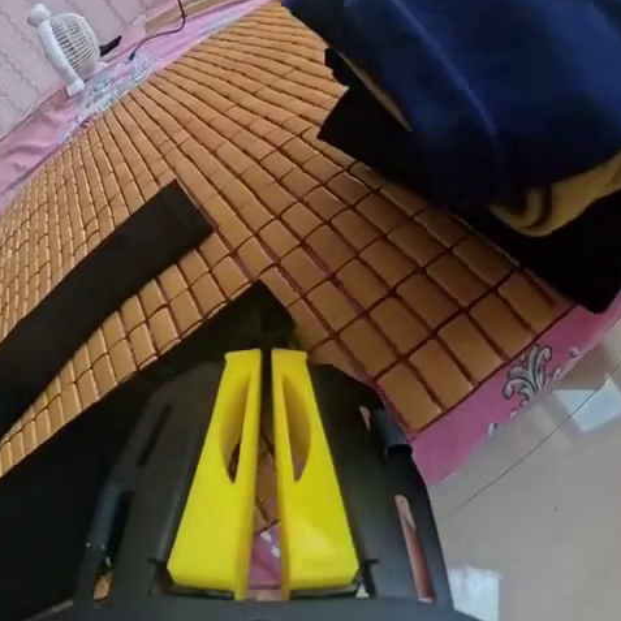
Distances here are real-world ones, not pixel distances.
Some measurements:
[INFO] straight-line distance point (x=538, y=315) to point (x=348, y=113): 19.1 centimeters
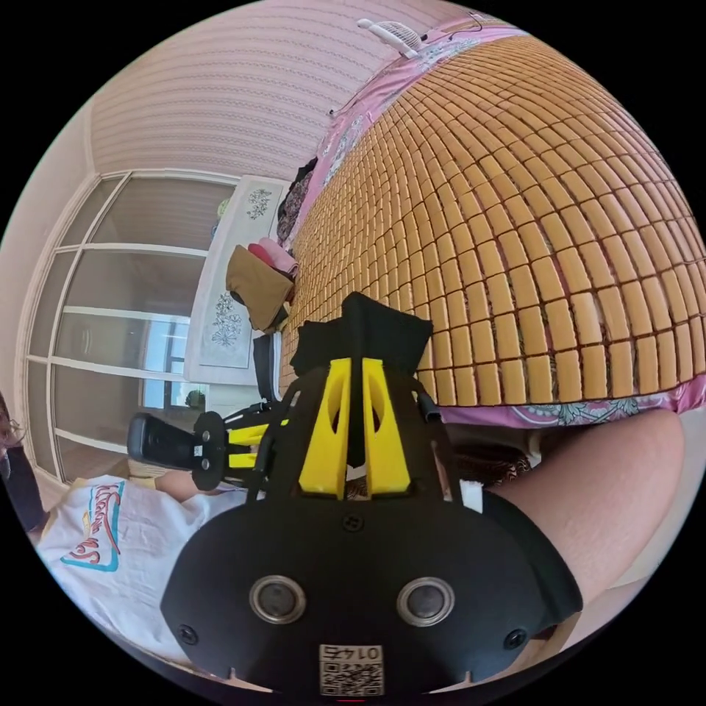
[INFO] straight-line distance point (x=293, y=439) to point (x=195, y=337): 142.7 centimeters
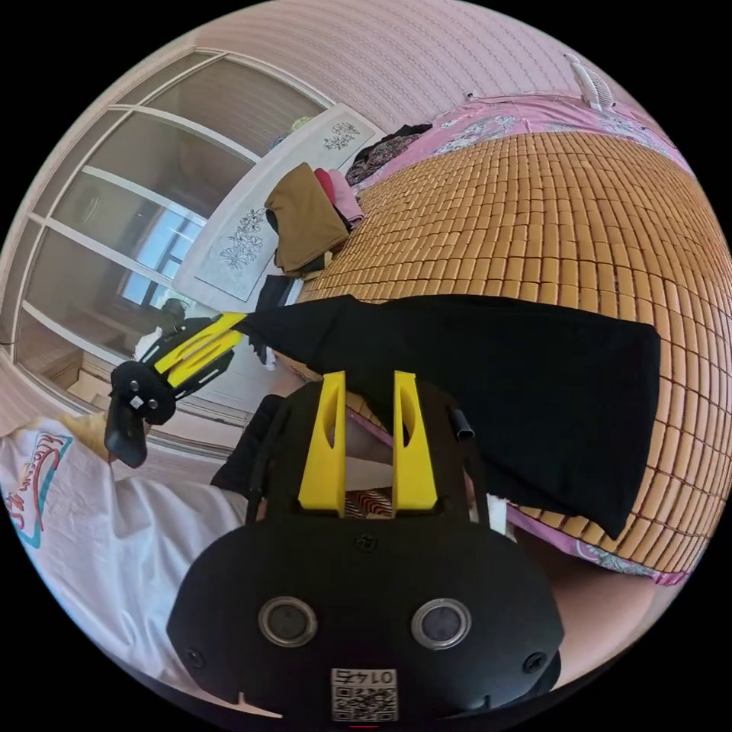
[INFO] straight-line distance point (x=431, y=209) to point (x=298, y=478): 52.5 centimeters
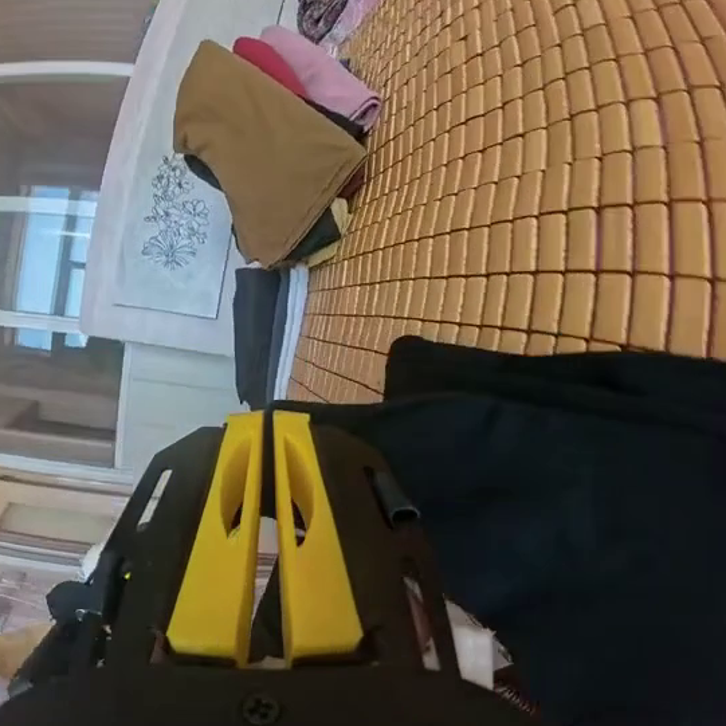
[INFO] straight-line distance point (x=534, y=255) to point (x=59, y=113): 146.8 centimeters
